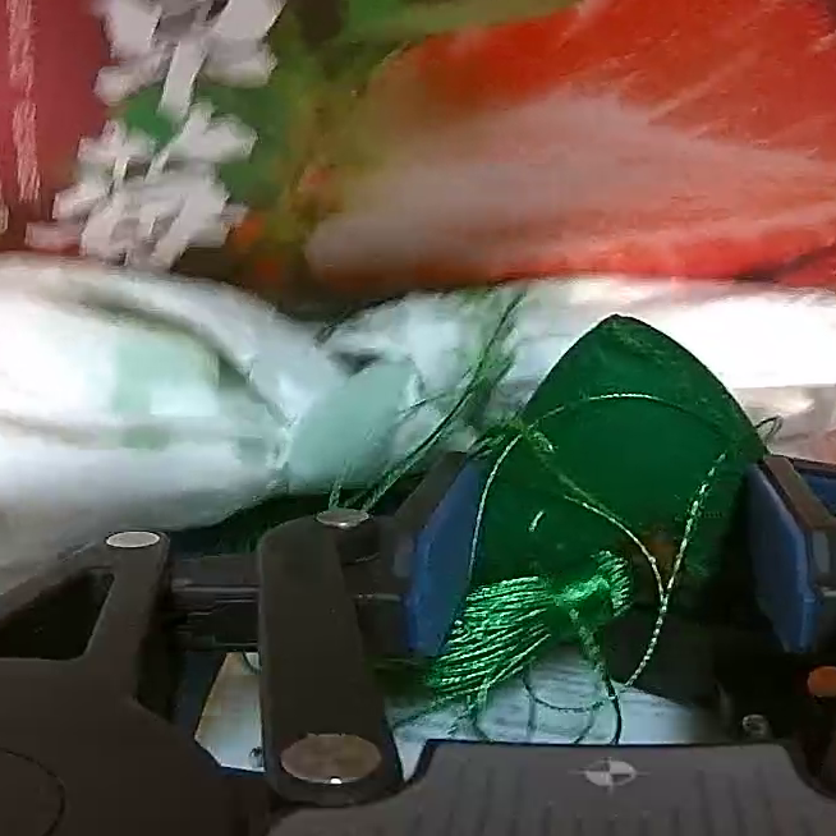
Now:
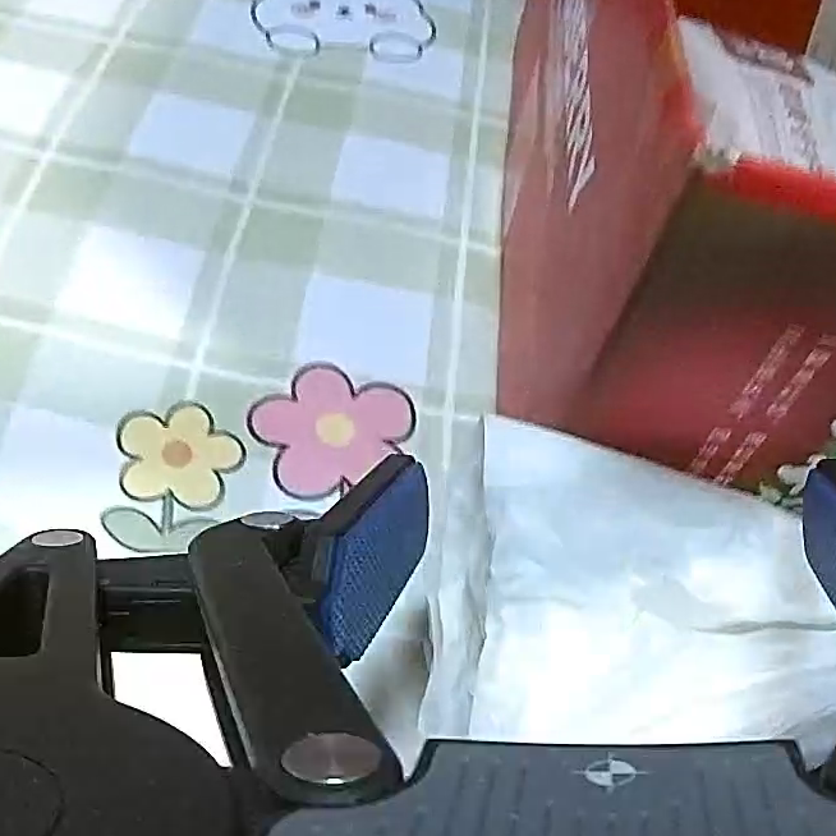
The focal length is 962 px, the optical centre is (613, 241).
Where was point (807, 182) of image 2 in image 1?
out of view
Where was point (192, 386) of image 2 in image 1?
out of view
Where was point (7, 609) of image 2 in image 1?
on the gripper
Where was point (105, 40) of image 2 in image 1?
out of view
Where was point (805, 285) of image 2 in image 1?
out of view
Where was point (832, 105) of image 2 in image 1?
out of view
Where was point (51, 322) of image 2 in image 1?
out of view
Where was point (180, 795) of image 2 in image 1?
on the gripper
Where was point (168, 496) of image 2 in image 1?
out of view
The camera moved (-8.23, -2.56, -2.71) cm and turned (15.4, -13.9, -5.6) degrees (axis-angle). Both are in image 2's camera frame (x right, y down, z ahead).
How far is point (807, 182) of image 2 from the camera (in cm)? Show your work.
In image 1: out of view, so can't triangulate
Depth ≈ 13.2 cm
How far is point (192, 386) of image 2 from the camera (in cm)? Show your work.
In image 1: out of view, so can't triangulate
Depth ≈ 21.3 cm
